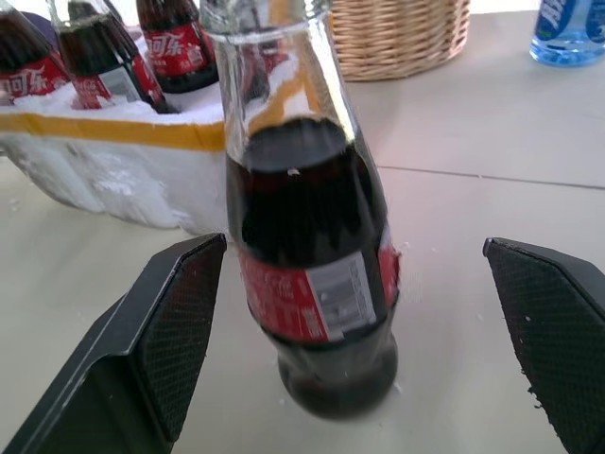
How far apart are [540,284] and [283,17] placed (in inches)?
3.14

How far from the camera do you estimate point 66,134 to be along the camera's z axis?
0.809 feet

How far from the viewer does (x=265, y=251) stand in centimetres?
10.8

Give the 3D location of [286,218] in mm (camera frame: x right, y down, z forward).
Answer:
(-3, -2, 102)

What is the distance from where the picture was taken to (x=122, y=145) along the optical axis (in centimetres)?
22.9

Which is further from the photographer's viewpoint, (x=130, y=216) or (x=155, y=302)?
(x=130, y=216)

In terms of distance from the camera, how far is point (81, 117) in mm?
227

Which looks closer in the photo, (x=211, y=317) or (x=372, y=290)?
(x=211, y=317)

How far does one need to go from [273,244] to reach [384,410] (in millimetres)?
113

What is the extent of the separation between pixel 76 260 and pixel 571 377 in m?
0.32

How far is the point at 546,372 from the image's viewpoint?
0.07 meters

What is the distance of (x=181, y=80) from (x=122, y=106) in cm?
8.3

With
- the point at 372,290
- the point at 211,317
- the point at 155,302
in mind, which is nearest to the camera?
the point at 155,302

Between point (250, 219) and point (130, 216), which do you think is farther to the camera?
point (130, 216)

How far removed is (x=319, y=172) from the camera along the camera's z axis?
0.323 feet

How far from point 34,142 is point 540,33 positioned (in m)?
0.46

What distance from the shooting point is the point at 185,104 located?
295mm

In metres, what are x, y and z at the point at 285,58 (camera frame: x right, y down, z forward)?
(-0.003, -0.039, 0.086)

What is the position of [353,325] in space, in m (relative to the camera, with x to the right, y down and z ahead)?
(0.018, 0.032, 0.119)

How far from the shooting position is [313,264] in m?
0.10

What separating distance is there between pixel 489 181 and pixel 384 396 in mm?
181

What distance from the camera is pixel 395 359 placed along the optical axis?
0.18 m

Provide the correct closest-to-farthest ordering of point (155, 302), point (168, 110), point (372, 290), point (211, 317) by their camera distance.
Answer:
point (155, 302) → point (211, 317) → point (372, 290) → point (168, 110)
